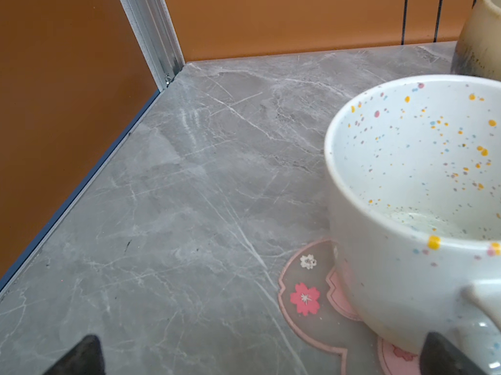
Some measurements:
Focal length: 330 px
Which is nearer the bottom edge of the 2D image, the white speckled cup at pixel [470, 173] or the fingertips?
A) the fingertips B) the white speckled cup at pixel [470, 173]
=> A) the fingertips
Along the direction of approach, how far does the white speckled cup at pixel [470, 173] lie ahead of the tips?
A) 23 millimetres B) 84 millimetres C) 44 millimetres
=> B) 84 millimetres
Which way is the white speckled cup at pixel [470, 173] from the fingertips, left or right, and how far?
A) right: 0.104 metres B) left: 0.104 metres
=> A) right: 0.104 metres
